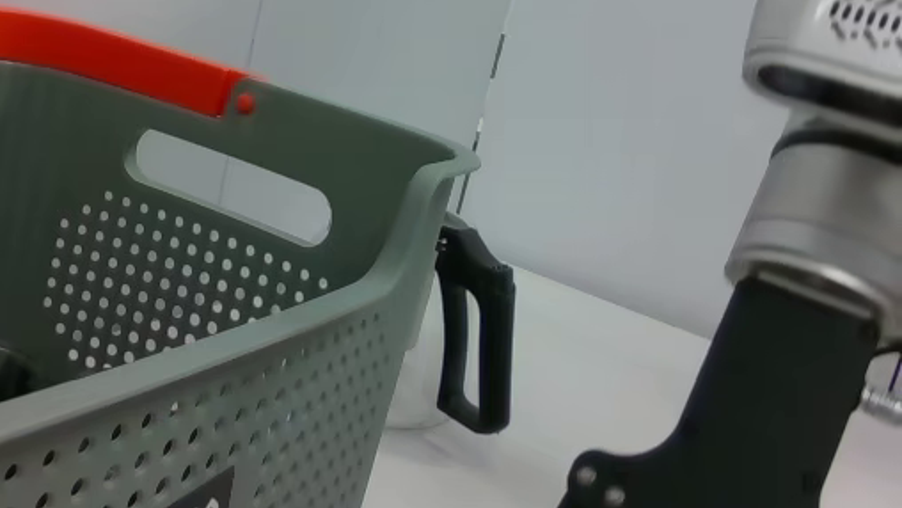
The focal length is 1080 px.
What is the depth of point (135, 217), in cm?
50.4
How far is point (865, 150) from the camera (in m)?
0.35
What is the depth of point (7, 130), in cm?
51.4
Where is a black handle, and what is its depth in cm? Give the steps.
Pixel: (466, 265)
Endpoints: (474, 231), (476, 432)
Apparent size = √((476 - 474)² + (432 - 231)²) = 201 px
Actual size ≈ 10.9 cm
Distance = focal length · actual size / apparent size = 1080 · 10.9 / 201 = 58.6 cm
